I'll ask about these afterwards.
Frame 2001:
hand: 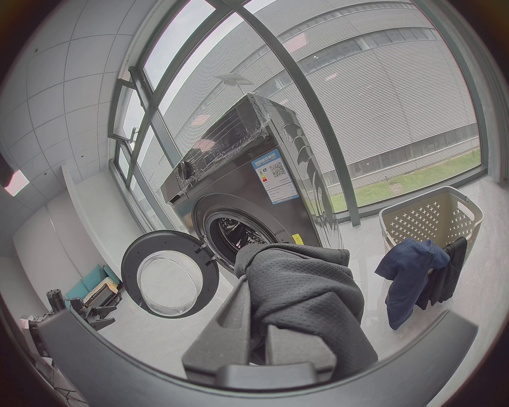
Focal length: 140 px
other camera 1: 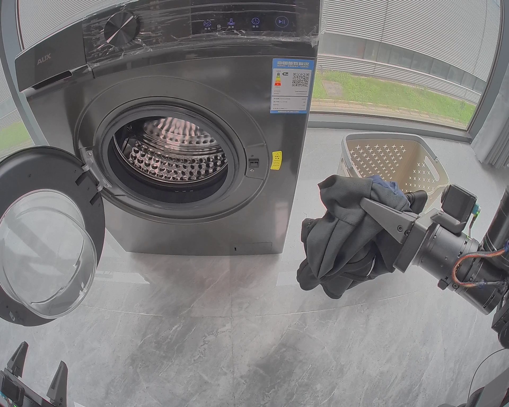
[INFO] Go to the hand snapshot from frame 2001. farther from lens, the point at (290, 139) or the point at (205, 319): The point at (205, 319)
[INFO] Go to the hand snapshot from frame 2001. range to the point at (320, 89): 69 cm
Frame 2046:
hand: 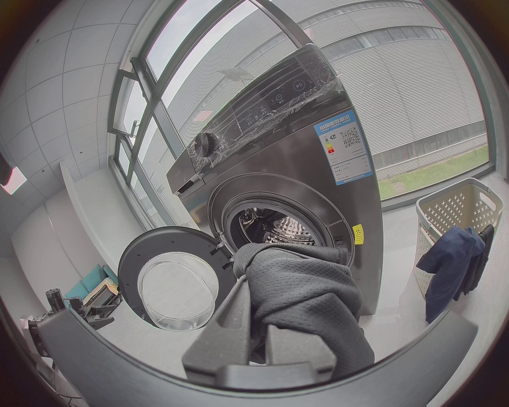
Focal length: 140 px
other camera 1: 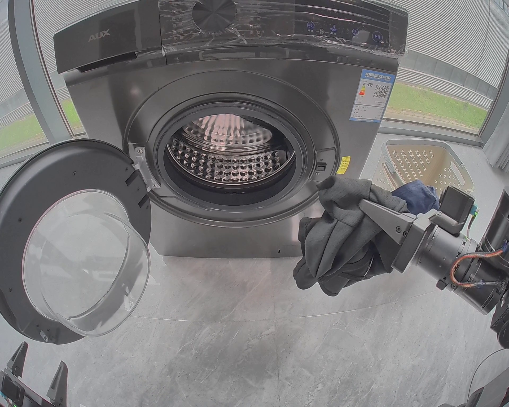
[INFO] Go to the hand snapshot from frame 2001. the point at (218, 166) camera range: 33 cm
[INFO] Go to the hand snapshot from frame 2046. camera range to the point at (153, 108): 116 cm
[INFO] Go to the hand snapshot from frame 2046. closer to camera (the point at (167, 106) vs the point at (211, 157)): The point at (211, 157)
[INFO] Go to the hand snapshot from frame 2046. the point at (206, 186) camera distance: 39 cm
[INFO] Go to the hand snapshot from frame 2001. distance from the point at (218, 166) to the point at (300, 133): 34 cm
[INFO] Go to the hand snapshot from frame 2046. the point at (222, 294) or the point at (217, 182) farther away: The point at (222, 294)
